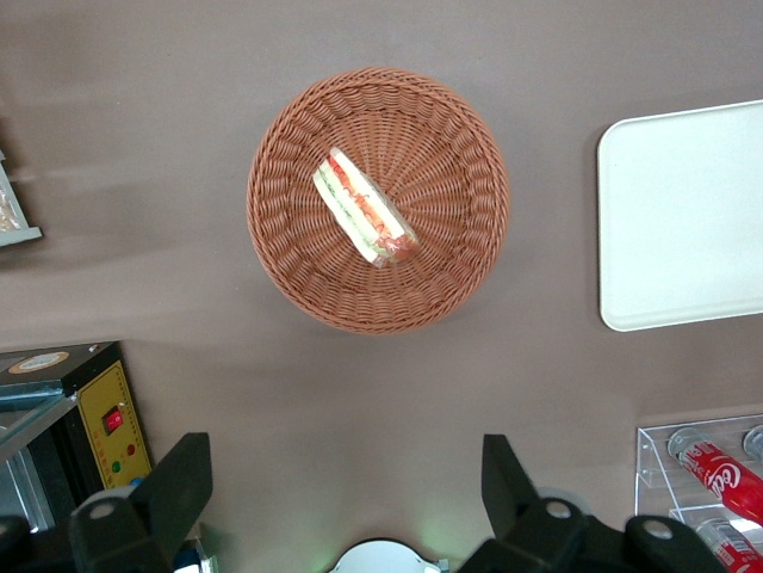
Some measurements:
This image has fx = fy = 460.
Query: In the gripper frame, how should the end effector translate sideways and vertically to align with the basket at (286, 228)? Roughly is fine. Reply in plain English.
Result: Move the gripper 104 mm to the left and 63 mm up.
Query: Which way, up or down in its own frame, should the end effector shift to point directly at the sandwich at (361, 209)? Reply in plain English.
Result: The gripper should go up.
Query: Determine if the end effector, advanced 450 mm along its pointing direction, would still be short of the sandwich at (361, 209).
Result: no
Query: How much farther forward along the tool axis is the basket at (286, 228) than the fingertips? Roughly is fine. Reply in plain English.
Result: 411 mm from the fingertips.
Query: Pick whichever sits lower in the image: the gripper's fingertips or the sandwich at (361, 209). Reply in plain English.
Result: The gripper's fingertips are lower in the image.
